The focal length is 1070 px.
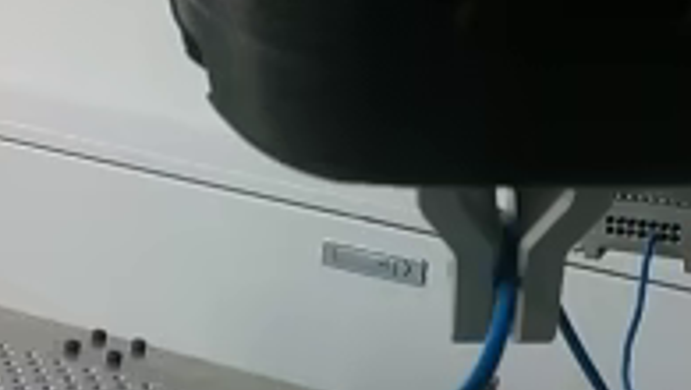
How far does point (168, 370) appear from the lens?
687 mm

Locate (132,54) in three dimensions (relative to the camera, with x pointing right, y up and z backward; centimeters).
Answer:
(-28.5, 18.7, -149.5)

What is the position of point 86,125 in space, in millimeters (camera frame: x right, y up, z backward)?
(-314, 83, -1353)

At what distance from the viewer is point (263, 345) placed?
1202mm

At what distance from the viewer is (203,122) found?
147.0cm

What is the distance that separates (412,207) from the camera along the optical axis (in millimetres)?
1159

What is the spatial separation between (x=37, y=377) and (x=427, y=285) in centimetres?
55.7

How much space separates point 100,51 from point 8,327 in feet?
2.770

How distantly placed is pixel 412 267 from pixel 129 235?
0.334 meters

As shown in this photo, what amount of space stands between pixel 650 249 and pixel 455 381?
79.6 cm

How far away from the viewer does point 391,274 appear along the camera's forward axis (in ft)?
3.748

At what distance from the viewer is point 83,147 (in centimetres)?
125.7

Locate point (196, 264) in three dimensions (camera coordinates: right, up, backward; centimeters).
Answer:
(-16.6, -7.8, -121.8)

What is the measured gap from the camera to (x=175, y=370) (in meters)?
0.689

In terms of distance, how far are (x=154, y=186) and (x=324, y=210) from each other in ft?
0.662

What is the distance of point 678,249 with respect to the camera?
1.161 feet

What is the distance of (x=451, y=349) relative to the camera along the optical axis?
1.128 meters

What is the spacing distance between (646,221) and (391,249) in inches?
30.97
